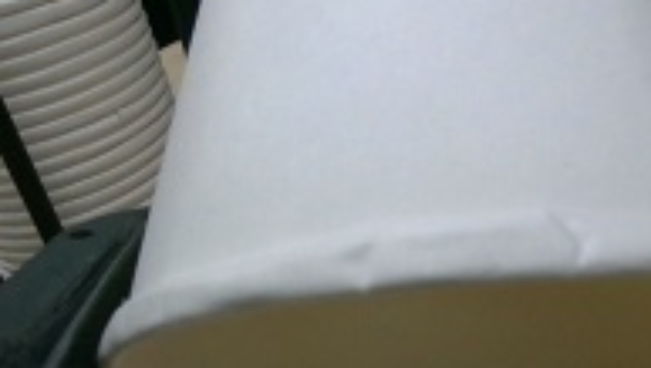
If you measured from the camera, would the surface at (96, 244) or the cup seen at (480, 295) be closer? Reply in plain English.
Of the surface at (96, 244) and the cup seen at (480, 295), nearest the camera position is the cup seen at (480, 295).

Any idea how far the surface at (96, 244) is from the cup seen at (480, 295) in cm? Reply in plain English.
The real-world distance between the surface at (96, 244) and the cup seen at (480, 295) is approximately 5.4 cm.

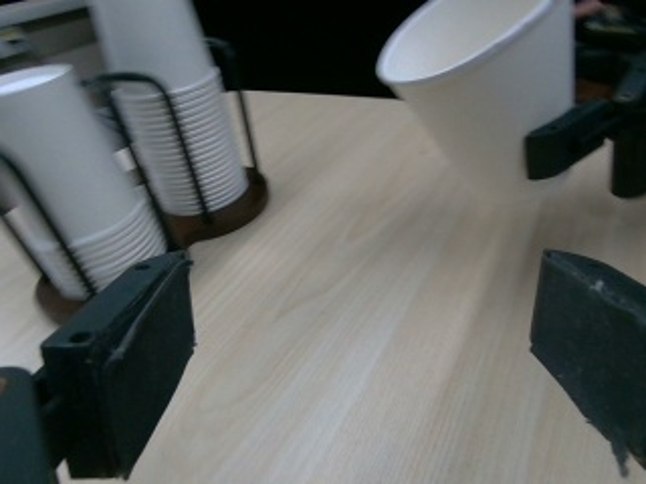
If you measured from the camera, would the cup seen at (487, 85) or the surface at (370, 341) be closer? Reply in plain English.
Of the cup seen at (487, 85) and the surface at (370, 341), nearest the camera position is the cup seen at (487, 85).

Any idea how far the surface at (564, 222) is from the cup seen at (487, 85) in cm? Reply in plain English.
The real-world distance between the surface at (564, 222) and the cup seen at (487, 85) is approximately 18.4 cm.

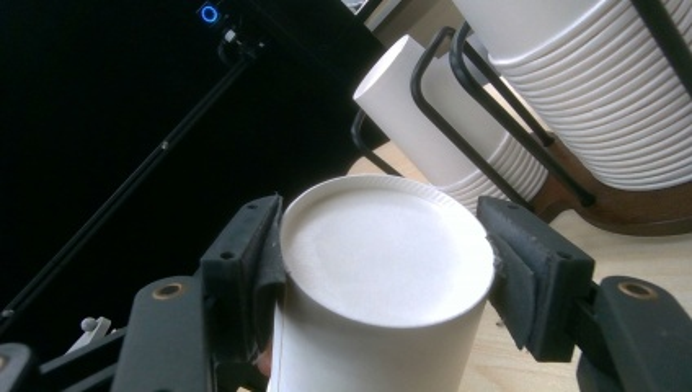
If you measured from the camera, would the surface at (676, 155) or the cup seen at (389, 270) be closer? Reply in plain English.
Of the surface at (676, 155) and the cup seen at (389, 270), nearest the camera position is the cup seen at (389, 270).

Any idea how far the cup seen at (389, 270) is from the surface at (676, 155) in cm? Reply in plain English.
The real-world distance between the cup seen at (389, 270) and the surface at (676, 155) is approximately 16.1 cm.

